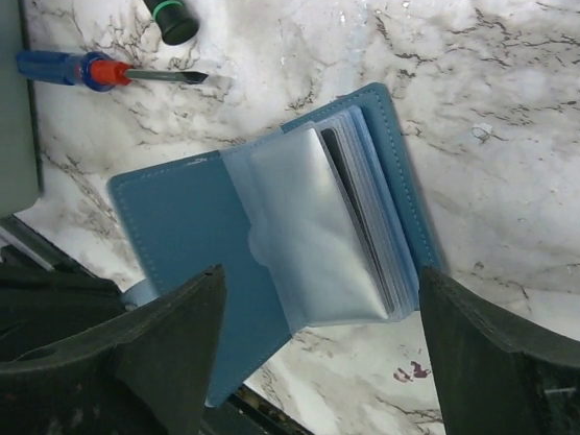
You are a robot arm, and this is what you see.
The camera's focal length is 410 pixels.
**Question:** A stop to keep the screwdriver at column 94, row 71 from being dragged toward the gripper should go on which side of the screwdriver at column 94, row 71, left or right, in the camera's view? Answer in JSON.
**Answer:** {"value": "right"}

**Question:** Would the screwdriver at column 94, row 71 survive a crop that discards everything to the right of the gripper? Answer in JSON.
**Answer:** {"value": "yes"}

